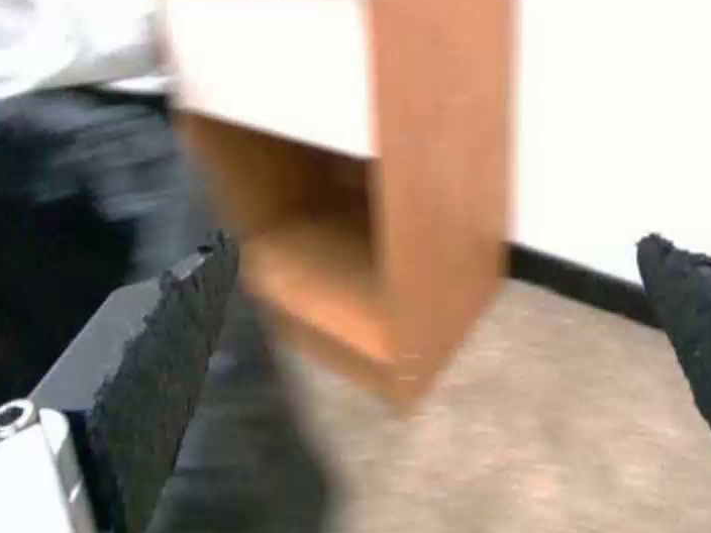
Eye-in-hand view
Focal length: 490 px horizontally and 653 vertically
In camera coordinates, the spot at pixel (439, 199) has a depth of 620 mm.
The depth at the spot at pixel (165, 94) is 786 mm.
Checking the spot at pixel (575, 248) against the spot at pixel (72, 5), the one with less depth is the spot at pixel (72, 5).
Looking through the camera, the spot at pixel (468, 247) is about 702 mm away.
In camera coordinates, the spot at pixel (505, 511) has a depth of 537 mm.
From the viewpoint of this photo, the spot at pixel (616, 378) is 649 mm away.
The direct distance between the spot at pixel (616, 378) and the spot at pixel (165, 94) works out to 741 mm.
